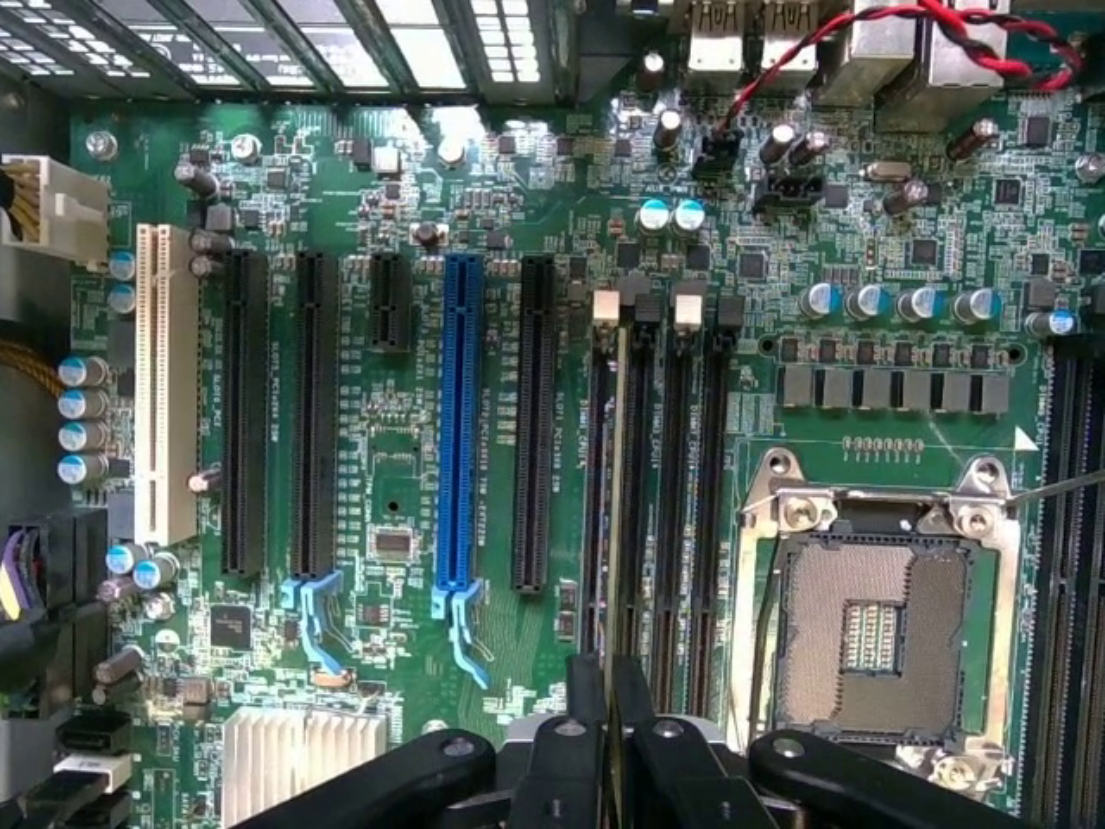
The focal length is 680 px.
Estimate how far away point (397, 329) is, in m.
0.184
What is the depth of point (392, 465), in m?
0.193
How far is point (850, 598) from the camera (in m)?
0.187
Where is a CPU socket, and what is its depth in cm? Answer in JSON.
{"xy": [890, 631], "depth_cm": 18.8}
